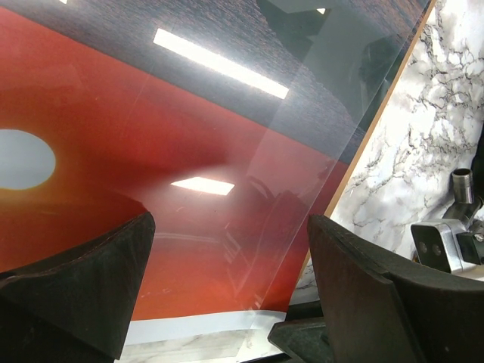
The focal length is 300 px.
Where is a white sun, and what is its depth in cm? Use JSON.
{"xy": [19, 159], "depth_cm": 11.3}
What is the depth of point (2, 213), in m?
0.117
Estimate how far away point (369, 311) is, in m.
0.079
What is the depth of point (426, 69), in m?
0.244
